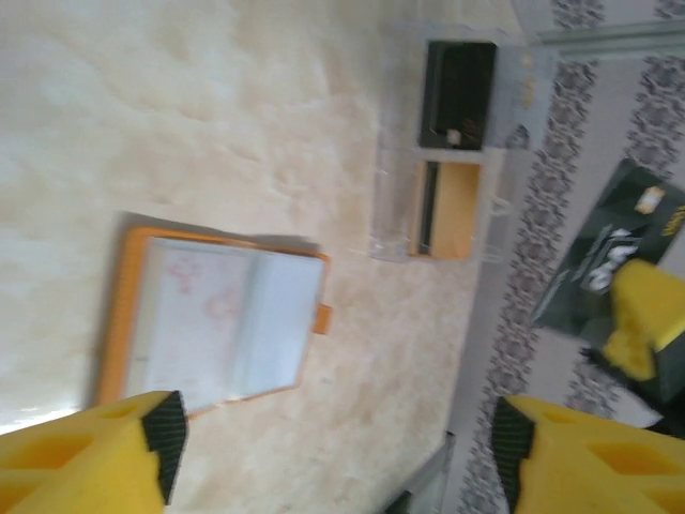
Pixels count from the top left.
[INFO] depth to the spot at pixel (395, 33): 13.7 inches
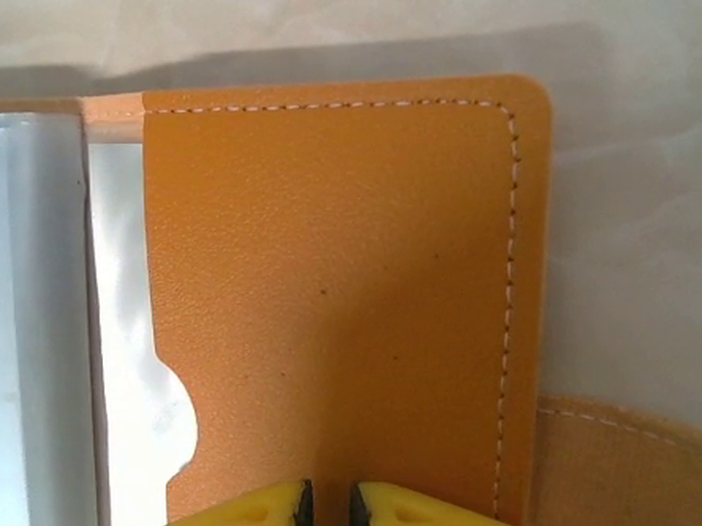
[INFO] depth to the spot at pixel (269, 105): 3.4 inches
